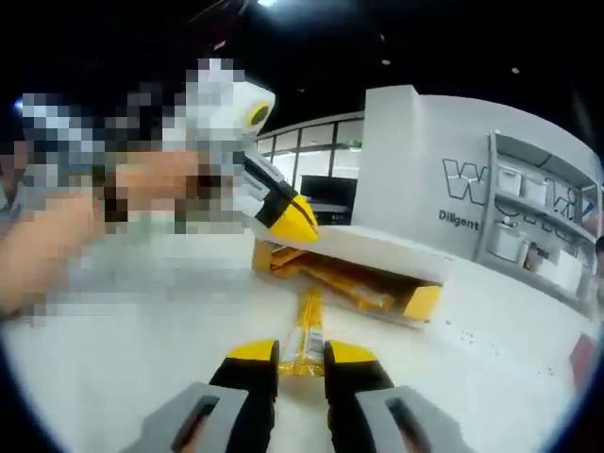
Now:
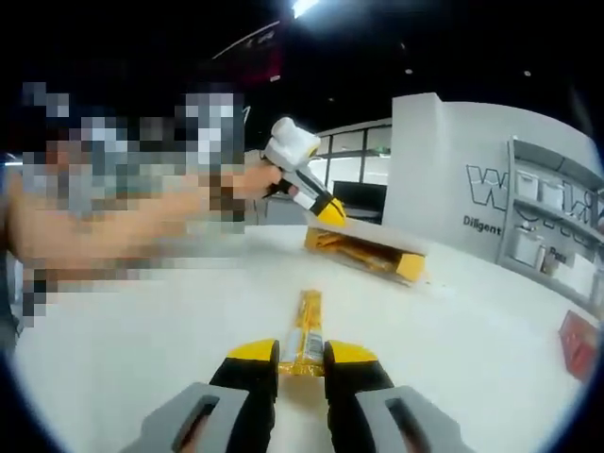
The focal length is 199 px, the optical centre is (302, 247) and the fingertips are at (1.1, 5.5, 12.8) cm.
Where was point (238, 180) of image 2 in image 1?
[124, 175]
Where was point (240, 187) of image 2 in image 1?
[128, 187]
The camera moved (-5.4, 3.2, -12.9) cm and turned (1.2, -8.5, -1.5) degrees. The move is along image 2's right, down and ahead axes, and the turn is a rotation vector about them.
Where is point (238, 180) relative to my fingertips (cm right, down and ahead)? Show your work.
Same point in image 1: (124, 175)
Lens distortion: too large to triangulate
Depth ≈ 29.9 cm
Right of the camera ≈ -10.4 cm
Down from the camera ≈ -10.9 cm
Offset = (right, down, depth) − fingertips = (-10.4, -10.9, 29.9) − (1.1, 5.5, 12.8) = (-11.5, -16.4, 17.1) cm
If I closed now, would that point be between the fingertips? no
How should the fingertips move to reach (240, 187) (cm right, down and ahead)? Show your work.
Same point in image 1: (128, 187)
Lens distortion: too large to triangulate
Depth ≈ 30.5 cm
Right of the camera ≈ -10.2 cm
Down from the camera ≈ -9.9 cm
Offset = (right, down, depth) − fingertips = (-10.2, -9.9, 30.5) − (1.1, 5.5, 12.8) = (-11.3, -15.4, 17.7) cm
If I closed now, would that point be between the fingertips? no
